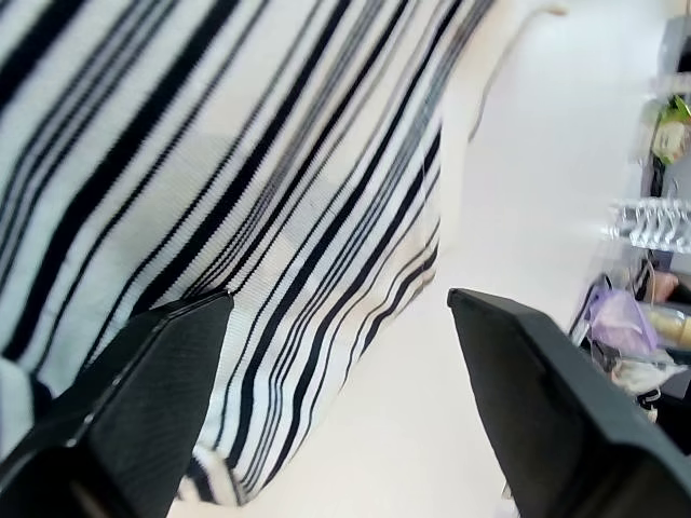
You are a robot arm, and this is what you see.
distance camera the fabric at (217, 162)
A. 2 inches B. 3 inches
B.
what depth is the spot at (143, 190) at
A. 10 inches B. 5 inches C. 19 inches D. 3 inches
D.
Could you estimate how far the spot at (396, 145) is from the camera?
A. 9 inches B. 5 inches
B.
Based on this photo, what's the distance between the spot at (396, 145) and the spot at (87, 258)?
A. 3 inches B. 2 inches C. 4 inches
C.
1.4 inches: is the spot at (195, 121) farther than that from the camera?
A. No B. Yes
B.
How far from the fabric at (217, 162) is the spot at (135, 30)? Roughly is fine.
1 inch
